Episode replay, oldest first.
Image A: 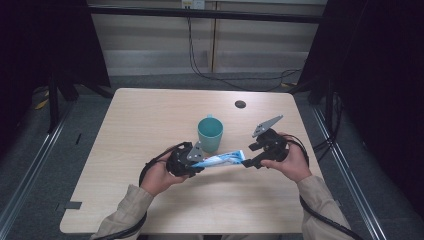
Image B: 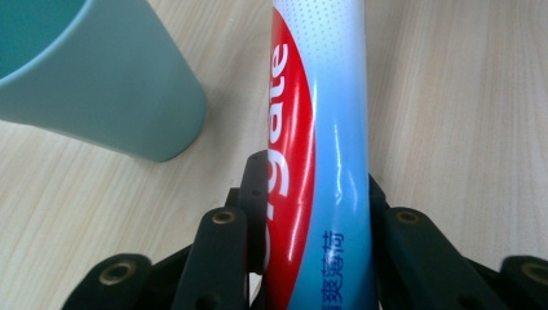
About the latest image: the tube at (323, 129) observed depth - 3 inches
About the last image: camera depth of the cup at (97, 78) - 4 inches
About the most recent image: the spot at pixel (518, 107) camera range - 6 inches
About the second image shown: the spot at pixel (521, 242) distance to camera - 5 inches
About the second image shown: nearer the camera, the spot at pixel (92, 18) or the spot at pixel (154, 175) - the spot at pixel (92, 18)
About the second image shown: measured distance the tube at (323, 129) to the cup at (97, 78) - 4 inches
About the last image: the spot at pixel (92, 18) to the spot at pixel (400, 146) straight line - 6 inches
